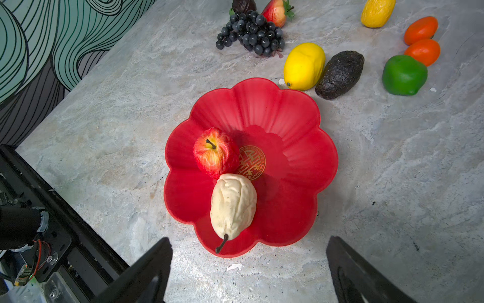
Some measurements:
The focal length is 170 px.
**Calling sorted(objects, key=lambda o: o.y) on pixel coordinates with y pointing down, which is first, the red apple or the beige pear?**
the red apple

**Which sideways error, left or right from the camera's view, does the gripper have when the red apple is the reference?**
right

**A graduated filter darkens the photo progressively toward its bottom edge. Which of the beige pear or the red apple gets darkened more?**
the beige pear

